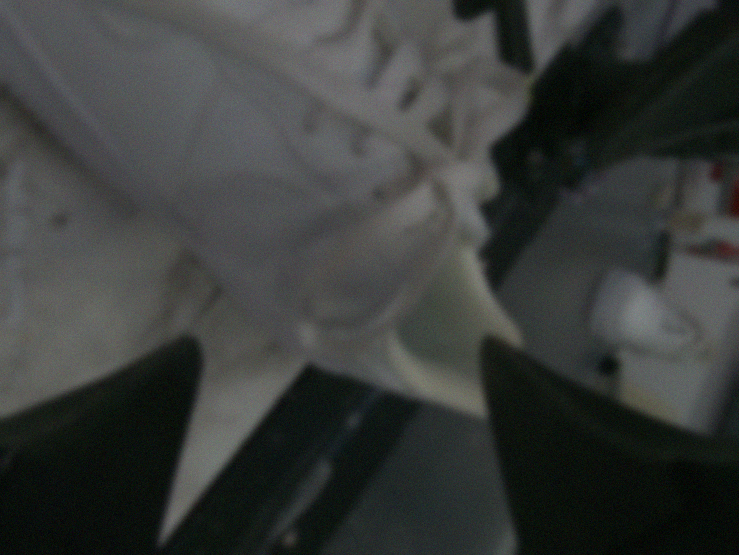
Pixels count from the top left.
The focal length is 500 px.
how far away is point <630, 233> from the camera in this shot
In this image, the depth of point <630, 233> is roughly 27.8 inches.
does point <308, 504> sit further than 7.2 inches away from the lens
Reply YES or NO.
YES
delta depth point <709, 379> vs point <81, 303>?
Taking point <81, 303> as the reference, point <709, 379> is farther away by 76.0 inches.
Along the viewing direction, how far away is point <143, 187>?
The range from the camera to point <143, 187> is 6.2 inches.
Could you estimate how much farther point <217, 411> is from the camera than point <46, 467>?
In this image, point <217, 411> is behind point <46, 467> by roughly 6.8 inches.
